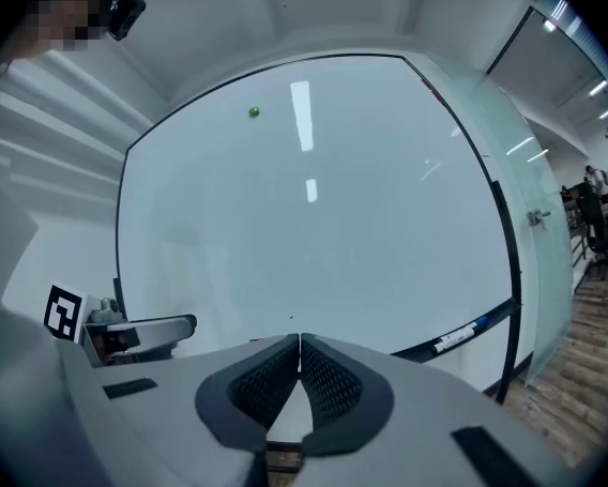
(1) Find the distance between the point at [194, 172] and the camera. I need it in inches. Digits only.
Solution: 14.5
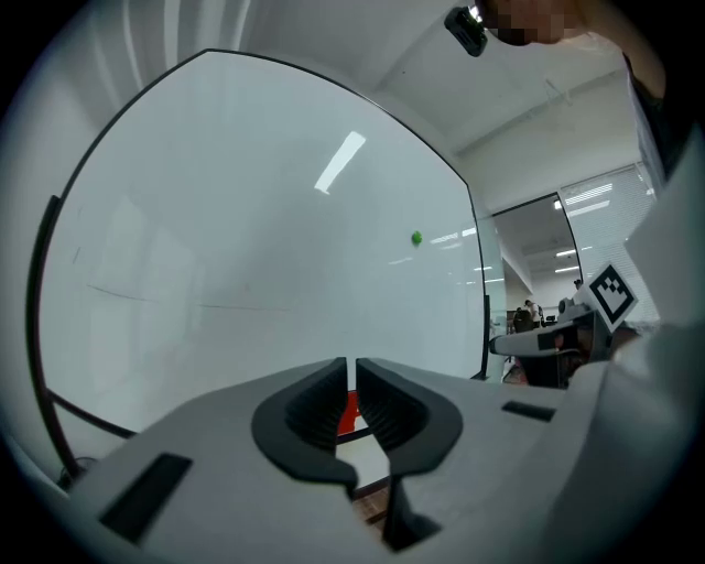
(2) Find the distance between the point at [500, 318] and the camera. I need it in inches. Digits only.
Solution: 52.0
